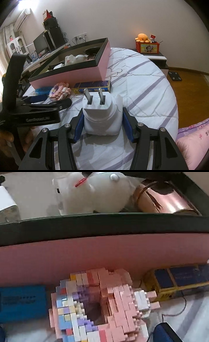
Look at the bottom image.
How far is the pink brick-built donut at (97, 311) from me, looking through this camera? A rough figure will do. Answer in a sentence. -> From where the picture was taken, the pink brick-built donut at (97, 311) is about 11 cm away.
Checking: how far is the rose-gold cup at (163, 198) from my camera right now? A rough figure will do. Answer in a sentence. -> Looking through the camera, the rose-gold cup at (163, 198) is about 14 cm away.
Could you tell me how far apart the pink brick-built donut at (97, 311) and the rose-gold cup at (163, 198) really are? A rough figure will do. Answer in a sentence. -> The real-world distance between the pink brick-built donut at (97, 311) and the rose-gold cup at (163, 198) is approximately 10 cm.
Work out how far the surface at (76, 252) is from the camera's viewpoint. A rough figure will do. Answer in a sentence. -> The surface at (76, 252) appears at a camera distance of 9 cm.
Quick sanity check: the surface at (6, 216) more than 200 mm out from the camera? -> No.
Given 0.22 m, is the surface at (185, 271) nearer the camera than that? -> Yes.
